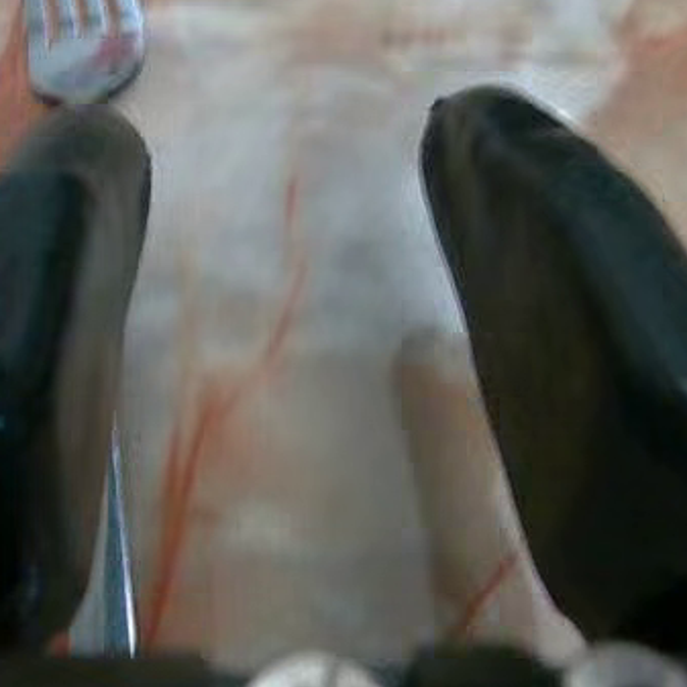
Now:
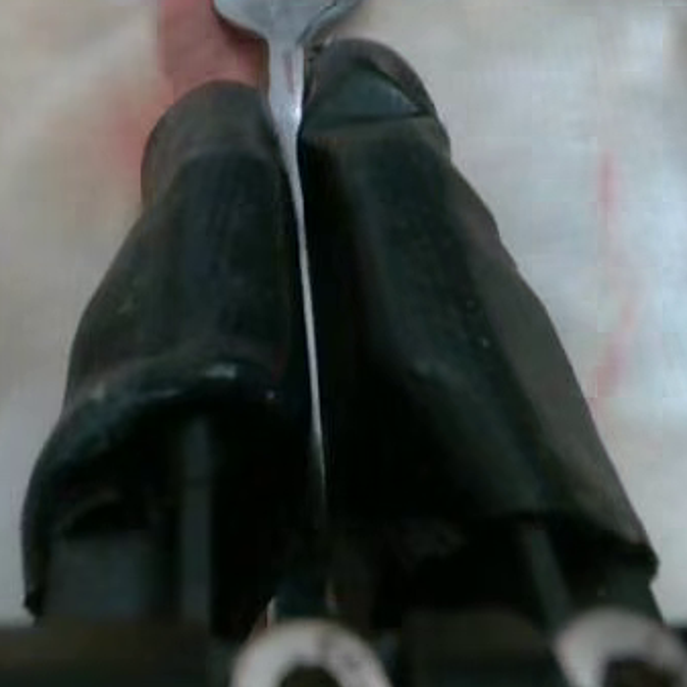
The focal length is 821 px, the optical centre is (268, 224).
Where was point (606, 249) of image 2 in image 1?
[287, 243]
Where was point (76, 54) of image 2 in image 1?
out of view
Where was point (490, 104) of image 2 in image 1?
[214, 153]
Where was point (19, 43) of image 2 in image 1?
out of view
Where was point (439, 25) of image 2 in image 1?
[183, 101]
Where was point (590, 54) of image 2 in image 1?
[287, 115]
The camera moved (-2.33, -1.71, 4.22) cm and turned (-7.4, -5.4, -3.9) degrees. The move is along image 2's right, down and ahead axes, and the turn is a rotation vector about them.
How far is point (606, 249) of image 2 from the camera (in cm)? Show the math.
Same point in image 1: (287, 243)
Lens distortion: small
Corrected for the turn = (287, 243) rotated by (7.4, 5.4, 3.9) degrees = (367, 140)
Disparity in x = 367 − 606 = -239 px
Pixels from centre = 367 − 268 = 99 px
Depth = (focal length × move right − pixels from centre × move ahead) / disparity = (821 × (-2.33) − 99 × 4.22) / (-239) = (-1912.93 − 417.78) / (-239) = -2330.71 / (-239) = 9.8 cm
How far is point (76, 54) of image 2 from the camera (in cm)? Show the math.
Same point in image 1: out of view, so can't triangulate
Depth ≈ 12.1 cm
